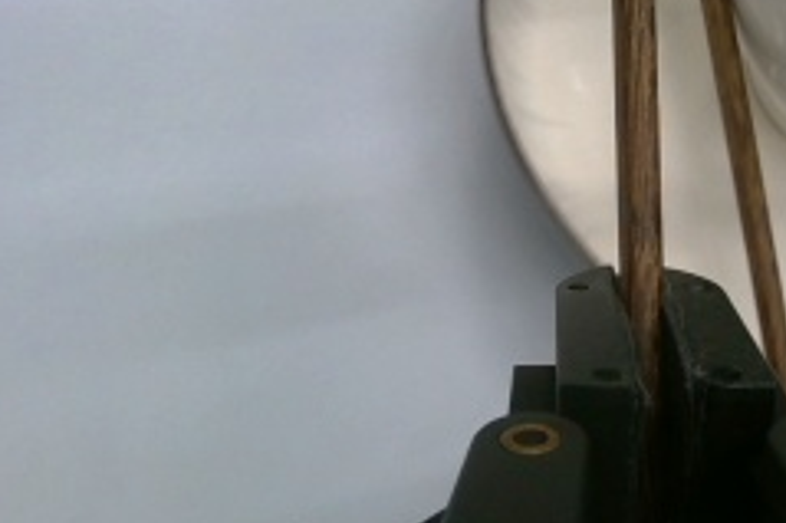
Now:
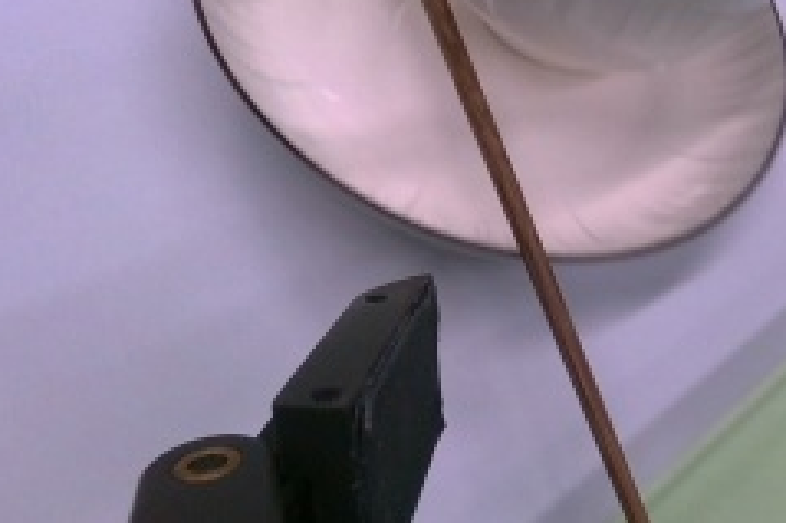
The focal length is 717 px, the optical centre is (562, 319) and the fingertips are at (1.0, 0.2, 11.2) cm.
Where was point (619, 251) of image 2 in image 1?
out of view
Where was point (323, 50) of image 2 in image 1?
[583, 90]
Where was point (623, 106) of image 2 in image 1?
out of view
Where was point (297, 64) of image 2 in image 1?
[555, 101]
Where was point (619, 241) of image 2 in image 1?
out of view
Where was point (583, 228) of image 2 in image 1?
out of view
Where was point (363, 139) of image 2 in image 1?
[606, 199]
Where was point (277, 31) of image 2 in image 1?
[542, 60]
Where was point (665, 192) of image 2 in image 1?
out of view
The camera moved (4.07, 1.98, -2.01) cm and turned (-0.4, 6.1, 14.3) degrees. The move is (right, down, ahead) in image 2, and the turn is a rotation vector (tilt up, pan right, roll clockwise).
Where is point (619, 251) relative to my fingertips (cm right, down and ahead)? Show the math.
In image 1: out of view, so can't triangulate
Estimated depth ≈ 19.0 cm
Right of the camera = (x − centre x) × depth ÷ focal length = (619 − 562) × 19.0 ÷ 717 = 1.5 cm
Down from the camera = (y − centre y) × depth ÷ focal length = (251 − 319) × 19.0 ÷ 717 = -1.8 cm
From the fingertips = (right, down, depth) − fingertips = (1.5, -1.8, 19.0) − (1.0, 0.2, 11.2) = (0.5, -2.0, 7.8) cm
If I closed now, would that point be between the fingertips? no
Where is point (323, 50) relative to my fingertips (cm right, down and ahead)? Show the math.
In image 1: (583, 90)
Lens distortion: small
Corrected for the turn = (583, 90) rotated by (0.4, -6.1, -14.3) degrees = (449, 94)
Disparity in x = 449 − 323 = 126 px
Pixels from centre = 449 − 562 = -113 px
Depth = (focal length × move right − pixels from centre × move ahead) ÷ disparity = (717 × 4.07 − (-113) × (-2.01)) ÷ 126 = (2918.19 − 227.13) ÷ 126 = 2691.06 ÷ 126 = 21.4 cm
Right of the camera = (x − centre x) × depth ÷ focal length = (323 − 562) × 21.4 ÷ 717 = -7.1 cm
Down from the camera = (y − centre y) × depth ÷ focal length = (50 − 319) × 21.4 ÷ 717 = -8.0 cm
From the fingertips = (right, down, depth) − fingertips = (-7.1, -8.0, 21.4) − (1.0, 0.2, 11.2) = (-8.1, -8.2, 10.2) cm
If I closed now, would that point be between the fingertips? no
